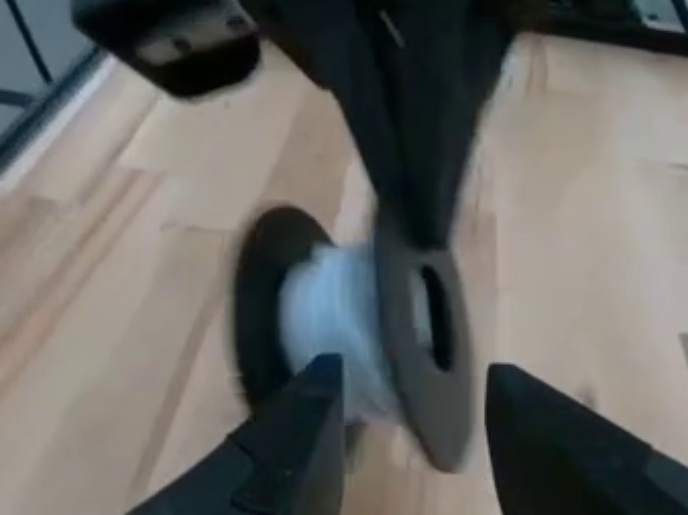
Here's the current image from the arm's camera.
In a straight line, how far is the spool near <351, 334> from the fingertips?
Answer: Close to 33 mm.
